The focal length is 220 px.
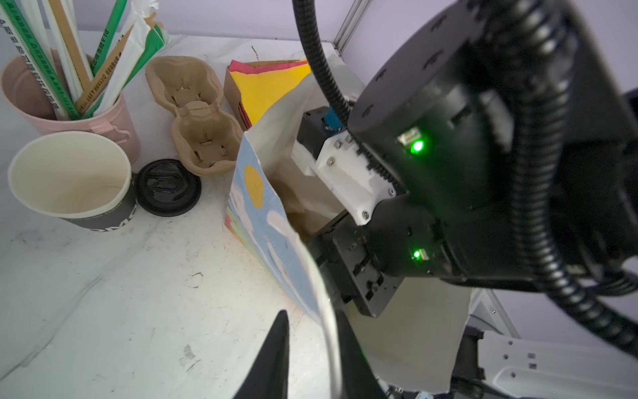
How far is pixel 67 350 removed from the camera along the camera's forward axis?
0.253m

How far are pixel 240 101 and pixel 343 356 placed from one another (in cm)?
43.0

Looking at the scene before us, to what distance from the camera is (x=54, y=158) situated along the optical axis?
231 mm

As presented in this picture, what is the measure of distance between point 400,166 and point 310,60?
0.062 metres

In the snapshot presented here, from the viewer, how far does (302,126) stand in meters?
0.181

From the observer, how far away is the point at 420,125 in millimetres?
76

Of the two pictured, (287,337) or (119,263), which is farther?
(119,263)

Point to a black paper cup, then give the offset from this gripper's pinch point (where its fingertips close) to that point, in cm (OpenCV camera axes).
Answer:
(72, 179), offset (-27.6, -6.9, 16.4)

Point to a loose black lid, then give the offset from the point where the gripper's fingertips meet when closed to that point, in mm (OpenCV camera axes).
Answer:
(167,187), offset (-220, -63, 246)

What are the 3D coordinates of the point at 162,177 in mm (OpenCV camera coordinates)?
(-230, -26, 342)

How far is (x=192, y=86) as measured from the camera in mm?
412

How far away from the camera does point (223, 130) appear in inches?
15.42

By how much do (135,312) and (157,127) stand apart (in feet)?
0.867

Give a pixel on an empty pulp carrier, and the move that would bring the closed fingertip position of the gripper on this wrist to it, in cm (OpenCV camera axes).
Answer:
(197,121), offset (-18.6, -16.3, 26.8)

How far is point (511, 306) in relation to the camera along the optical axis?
0.595 metres

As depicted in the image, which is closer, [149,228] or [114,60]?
[114,60]

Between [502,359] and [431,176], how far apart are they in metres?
0.357

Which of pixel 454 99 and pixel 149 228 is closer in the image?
pixel 454 99

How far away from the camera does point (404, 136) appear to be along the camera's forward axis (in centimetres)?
8.1

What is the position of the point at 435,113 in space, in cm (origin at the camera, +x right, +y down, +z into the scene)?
(4.0, -2.5, 7.3)
